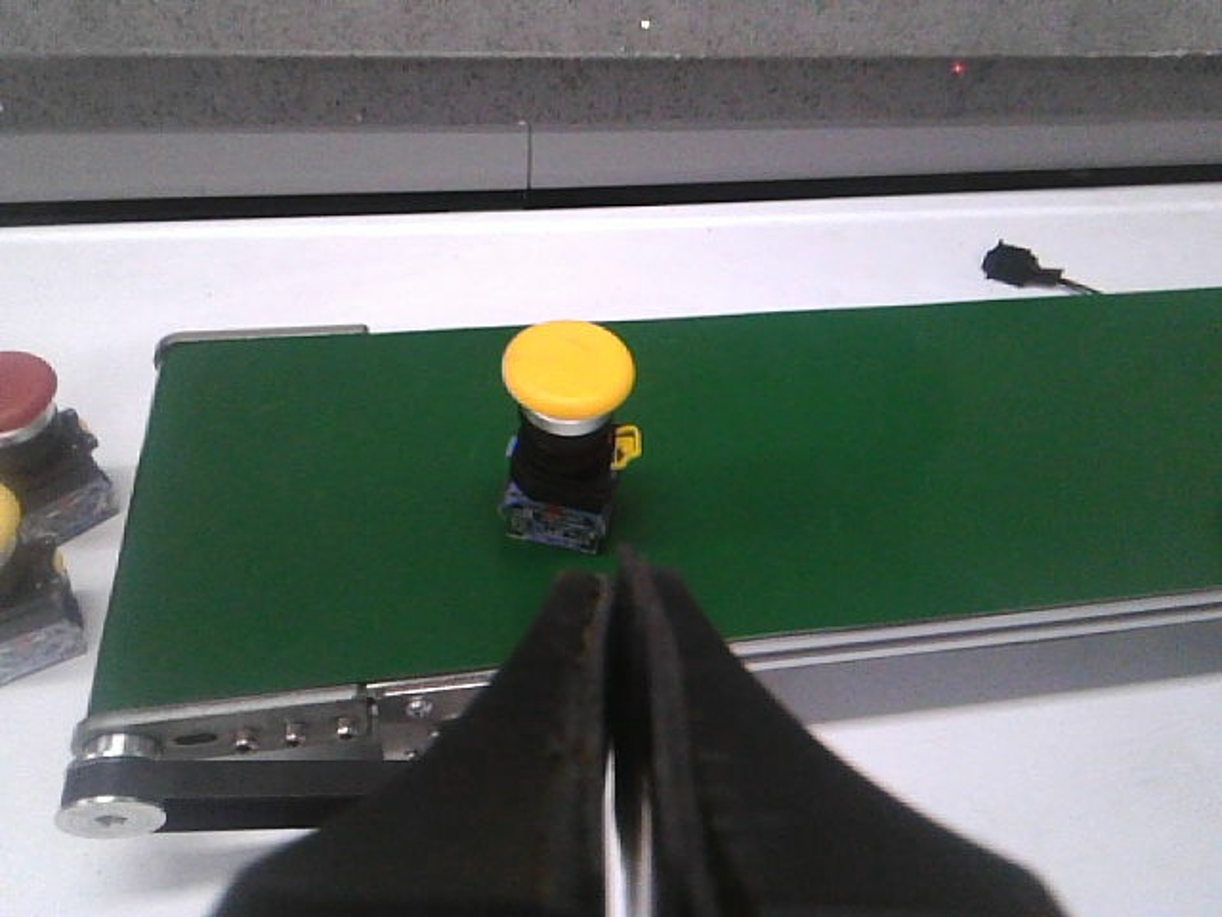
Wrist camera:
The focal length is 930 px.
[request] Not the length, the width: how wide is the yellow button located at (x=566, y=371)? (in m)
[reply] around 0.036 m
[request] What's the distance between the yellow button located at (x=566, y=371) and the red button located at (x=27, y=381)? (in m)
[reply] around 0.210 m
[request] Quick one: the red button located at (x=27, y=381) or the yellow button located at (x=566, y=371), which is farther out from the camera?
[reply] the red button
